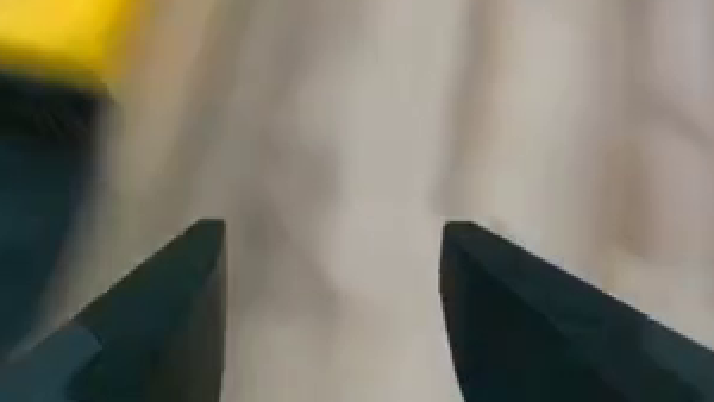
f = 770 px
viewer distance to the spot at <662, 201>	0.404m.
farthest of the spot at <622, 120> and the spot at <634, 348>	The spot at <622, 120>.
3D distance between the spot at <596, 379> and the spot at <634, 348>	0.006m.
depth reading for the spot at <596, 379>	0.070m.
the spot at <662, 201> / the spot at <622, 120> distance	0.047m.
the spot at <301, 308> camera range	0.372m.
